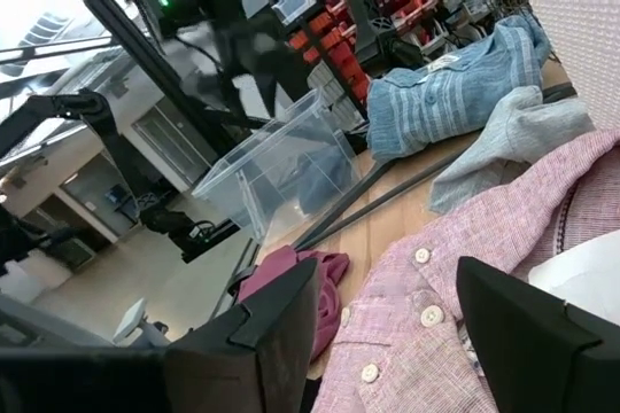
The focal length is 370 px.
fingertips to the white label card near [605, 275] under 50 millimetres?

no

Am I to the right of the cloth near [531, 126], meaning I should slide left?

no

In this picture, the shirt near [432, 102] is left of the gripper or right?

My answer: right.

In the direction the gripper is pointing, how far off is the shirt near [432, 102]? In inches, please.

16.1 inches along the approach axis.

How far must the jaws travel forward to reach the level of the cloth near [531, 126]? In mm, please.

I'd say 222 millimetres.

